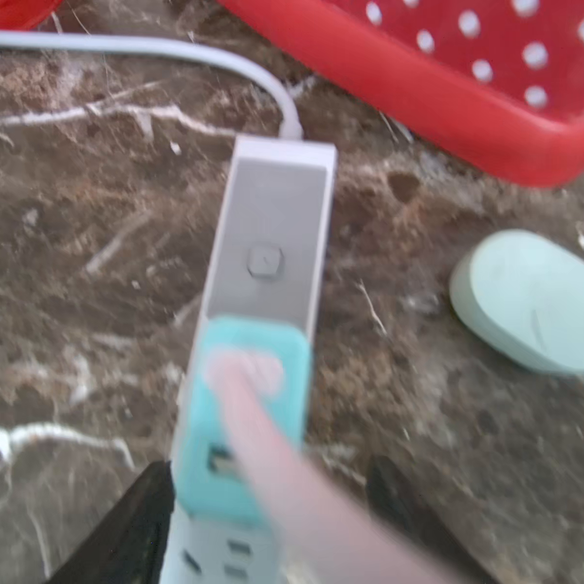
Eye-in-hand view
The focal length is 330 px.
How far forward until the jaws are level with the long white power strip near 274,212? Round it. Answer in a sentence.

Projected onto the approach axis, the distance from the fingertips to the long white power strip near 274,212 comes to 7 centimetres.

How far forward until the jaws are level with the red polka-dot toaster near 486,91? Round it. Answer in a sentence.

Projected onto the approach axis, the distance from the fingertips to the red polka-dot toaster near 486,91 comes to 8 centimetres.

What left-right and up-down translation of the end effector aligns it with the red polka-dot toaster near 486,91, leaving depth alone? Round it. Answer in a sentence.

In the wrist camera view, aligning the jaws with the red polka-dot toaster near 486,91 takes a move of 8 centimetres to the right and 10 centimetres up.

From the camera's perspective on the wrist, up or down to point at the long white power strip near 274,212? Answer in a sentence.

In the gripper's camera frame, the direction toward the long white power strip near 274,212 is up.

